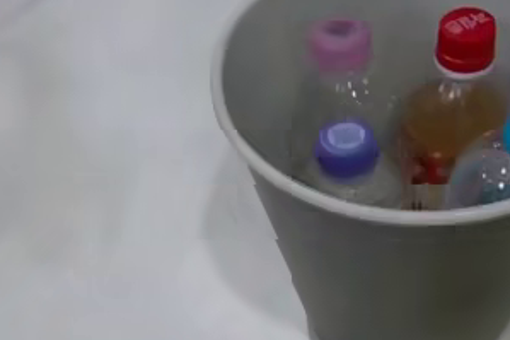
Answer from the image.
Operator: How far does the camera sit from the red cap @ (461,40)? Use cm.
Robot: It's about 34.9 cm away.
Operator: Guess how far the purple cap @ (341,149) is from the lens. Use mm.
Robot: Its depth is about 331 mm.
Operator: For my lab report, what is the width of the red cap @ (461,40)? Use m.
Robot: I'd say 0.028 m.
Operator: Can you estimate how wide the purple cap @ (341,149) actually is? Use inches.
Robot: I'd say 1.2 in.
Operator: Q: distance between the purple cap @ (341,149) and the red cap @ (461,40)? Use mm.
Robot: The distance is about 90 mm.
